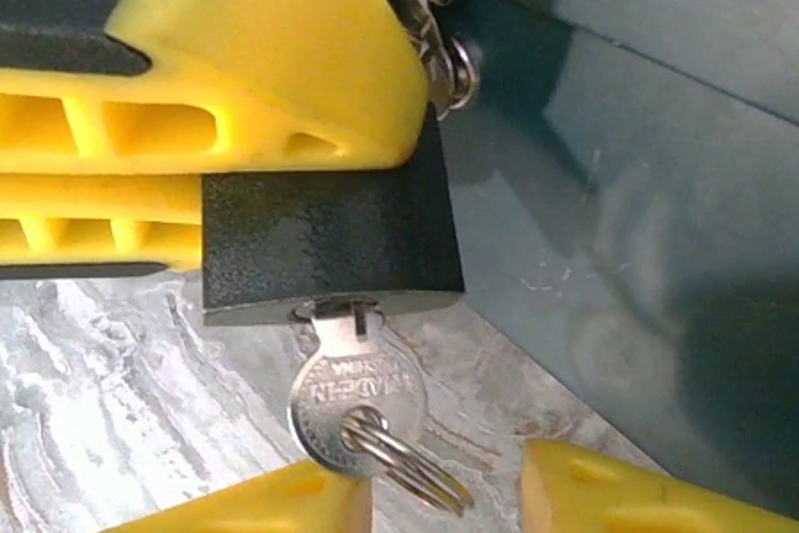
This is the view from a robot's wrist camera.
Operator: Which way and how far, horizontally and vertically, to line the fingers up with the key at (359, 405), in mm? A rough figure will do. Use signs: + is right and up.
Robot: (-10, 18)
